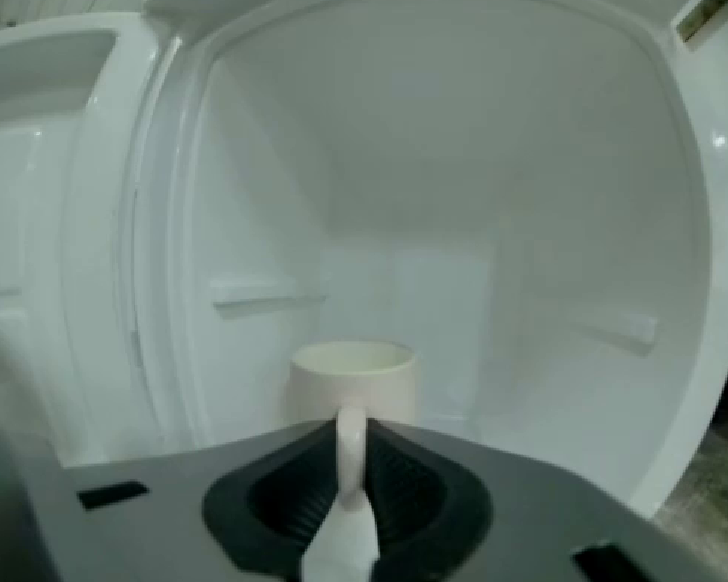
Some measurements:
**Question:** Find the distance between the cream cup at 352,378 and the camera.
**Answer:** Around 4.4 inches.

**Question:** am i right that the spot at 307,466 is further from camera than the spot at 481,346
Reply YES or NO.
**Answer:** NO.

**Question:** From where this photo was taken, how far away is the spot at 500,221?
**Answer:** It's roughly 7.7 inches from the lens.

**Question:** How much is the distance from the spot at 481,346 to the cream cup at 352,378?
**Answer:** 6.2 inches or so.

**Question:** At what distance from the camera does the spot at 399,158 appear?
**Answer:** The camera is 8.4 inches from the spot at 399,158.

